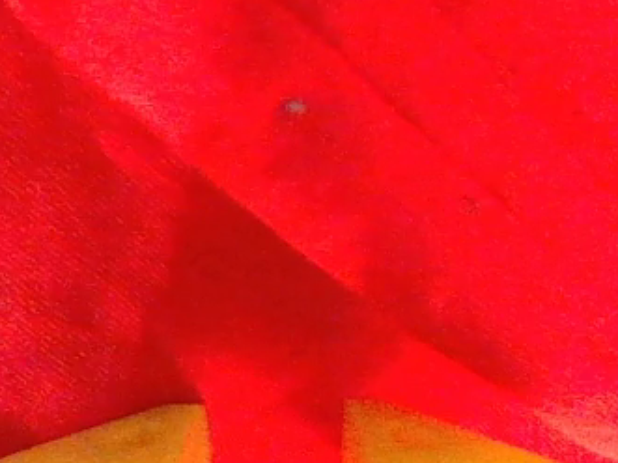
Estimate how far from the lens the spot at pixel [497, 38] is. Tell me briefly.
Answer:
Looks like 8.1 cm.
What's the 3D distance the spot at pixel [32, 68] to the spot at pixel [497, 38]? Answer in a sentence.
Answer:
It's about 5.0 cm.
So how far is the spot at pixel [111, 275] from the spot at pixel [499, 49]? Tell me briefly.
Answer:
About 5.0 cm.
What depth would a depth sensor at the camera report for the spot at pixel [443, 84]? Tell me briefly.
Answer:
Roughly 8.2 cm from the viewpoint.
How far into the scene is the spot at pixel [499, 49], counting from the camera? Answer in a sentence.
Answer:
The camera is 8.2 cm from the spot at pixel [499, 49].
So how far is the spot at pixel [443, 84] from the spot at pixel [549, 322]? Tell me briefly.
Answer:
Roughly 3.6 cm in a straight line.
How far is the spot at pixel [549, 322] from me, looking through this camera? Tell me briefly.
Answer:
Roughly 9.7 cm from the viewpoint.
Estimate the camera's range to the spot at pixel [111, 275]. Tell me briefly.
Answer:
Somewhere near 8.1 cm.
